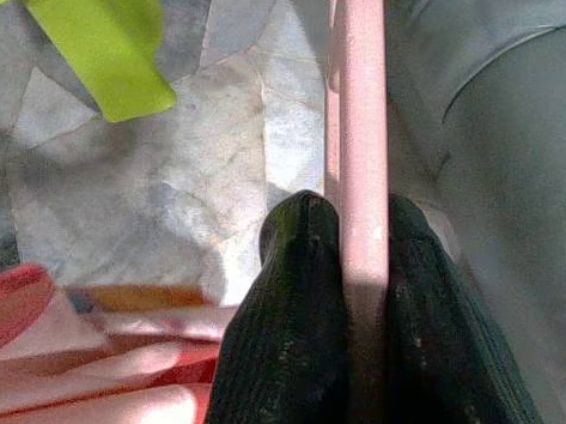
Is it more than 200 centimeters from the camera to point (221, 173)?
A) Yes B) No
B
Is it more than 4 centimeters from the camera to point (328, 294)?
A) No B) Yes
B
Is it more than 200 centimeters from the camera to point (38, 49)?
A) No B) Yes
A
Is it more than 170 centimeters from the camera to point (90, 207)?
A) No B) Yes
A
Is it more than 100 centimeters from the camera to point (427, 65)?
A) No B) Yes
A
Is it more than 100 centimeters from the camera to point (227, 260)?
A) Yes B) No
B
